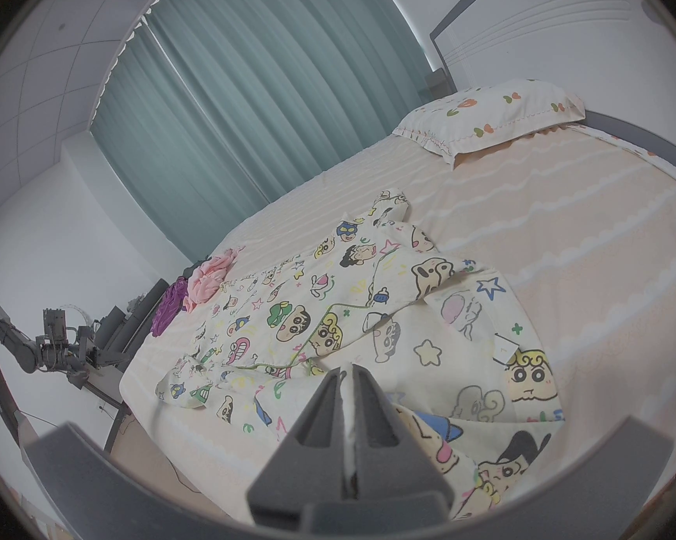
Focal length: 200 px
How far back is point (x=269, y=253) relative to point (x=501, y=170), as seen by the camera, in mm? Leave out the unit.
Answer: 306
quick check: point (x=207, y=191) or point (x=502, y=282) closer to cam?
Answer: point (x=502, y=282)
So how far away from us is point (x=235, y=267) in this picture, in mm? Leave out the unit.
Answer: 684
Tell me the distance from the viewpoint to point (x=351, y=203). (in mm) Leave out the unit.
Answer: 494
